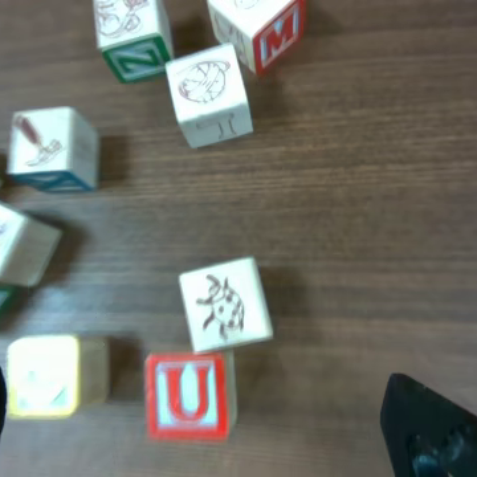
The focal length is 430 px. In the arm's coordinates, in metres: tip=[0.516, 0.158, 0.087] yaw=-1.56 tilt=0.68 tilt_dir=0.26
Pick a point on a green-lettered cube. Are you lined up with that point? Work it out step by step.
Green-lettered cube: at (134, 27)
Going straight down, the gripper lands at: (226, 372)
Gap right in the image ≈ -0.041 m
Gap up in the image ≈ 0.148 m
Image right, in the arm's axes = (cos(yaw), sin(yaw)) = (cos(-1.56), sin(-1.56)) = (0.011, -1.000)
Image up, in the arm's axes = (-sin(yaw), cos(yaw)) = (1.000, 0.011)
Move = gap right × image right + gap up × image up = -0.041 × (0.011, -1.000) + 0.148 × (1.000, 0.011) = (0.148, 0.043) m
Target = tip + move = (0.516, 0.158) + (0.148, 0.043) = (0.664, 0.201) m
Length of the move = √(0.148² + 0.043²) = 0.154 m
Lined up (within 0.02 m)? 0.154 ≥ 0.02, so no
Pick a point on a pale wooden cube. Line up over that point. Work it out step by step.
Pale wooden cube: at (204, 74)
Going straight down, the gripper lands at: (226, 372)
Gap right in the image ≈ -0.009 m
Gap up in the image ≈ 0.121 m
Image right, in the arm's axes = (cos(yaw), sin(yaw)) = (cos(-1.56), sin(-1.56)) = (0.011, -1.000)
Image up, in the arm's axes = (-sin(yaw), cos(yaw)) = (1.000, 0.011)
Move = gap right × image right + gap up × image up = -0.009 × (0.011, -1.000) + 0.121 × (1.000, 0.011) = (0.121, 0.010) m
Target = tip + move = (0.516, 0.158) + (0.121, 0.010) = (0.637, 0.168) m
Length of the move = √(0.121² + 0.010²) = 0.121 m
Lined up already (within 0.02 m)? 0.121 ≥ 0.02, so no
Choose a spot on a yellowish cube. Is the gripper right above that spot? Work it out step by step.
Yellowish cube: at (57, 369)
Going straight down, the gripper lands at: (226, 372)
Gap right in the image ≈ -0.067 m
Gap up in the image ≈ -0.001 m
Image right, in the arm's axes = (cos(yaw), sin(yaw)) = (cos(-1.56), sin(-1.56)) = (0.011, -1.000)
Image up, in the arm's axes = (-sin(yaw), cos(yaw)) = (1.000, 0.011)
Move = gap right × image right + gap up × image up = -0.067 × (0.011, -1.000) + (-0.001) × (1.000, 0.011) = (-0.002, 0.067) m
Target = tip + move = (0.516, 0.158) + (-0.002, 0.067) = (0.514, 0.225) m
Length of the move = √((-0.002)² + 0.067²) = 0.067 m
Lined up (within 0.02 m)? 0.067 ≥ 0.02, so no
